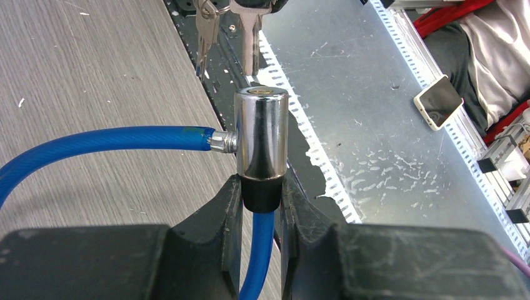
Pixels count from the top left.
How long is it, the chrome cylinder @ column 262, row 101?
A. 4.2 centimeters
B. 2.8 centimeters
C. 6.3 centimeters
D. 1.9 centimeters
A.
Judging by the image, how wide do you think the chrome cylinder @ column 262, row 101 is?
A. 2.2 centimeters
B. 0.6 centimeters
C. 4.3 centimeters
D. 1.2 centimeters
A.
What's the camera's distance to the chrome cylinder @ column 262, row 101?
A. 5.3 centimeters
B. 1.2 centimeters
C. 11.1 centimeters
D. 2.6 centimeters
C.
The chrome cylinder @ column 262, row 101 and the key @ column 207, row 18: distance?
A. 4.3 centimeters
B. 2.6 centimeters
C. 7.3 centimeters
A.
